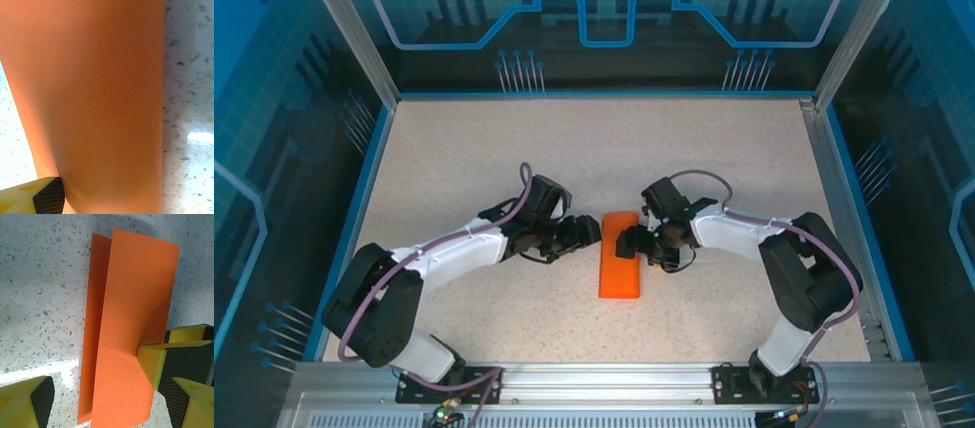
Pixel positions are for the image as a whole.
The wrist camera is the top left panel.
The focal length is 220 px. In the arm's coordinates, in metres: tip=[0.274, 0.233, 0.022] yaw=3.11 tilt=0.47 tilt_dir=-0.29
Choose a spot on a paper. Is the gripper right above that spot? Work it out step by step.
Paper: at (88, 94)
Where the gripper would land: (141, 187)
Gap right in the picture ~ -0.015 m
Gap up in the picture ~ 0.043 m
Picture right, in the arm's axes = (cos(yaw), sin(yaw)) = (cos(3.11), sin(3.11)) = (-1.000, 0.032)
Picture up, in the arm's axes = (-sin(yaw), cos(yaw)) = (-0.032, -1.000)
Move = gap right * picture right + gap up * picture up = -0.015 * (-1.000, 0.032) + 0.043 * (-0.032, -1.000) = (0.014, -0.043) m
New position = tip + move = (0.274, 0.233) + (0.014, -0.043) = (0.288, 0.190) m
Length of the move = sqrt(0.014**2 + (-0.043)**2) = 0.045 m
Lined up (within 0.02 m)? 0.045 >= 0.02, so no
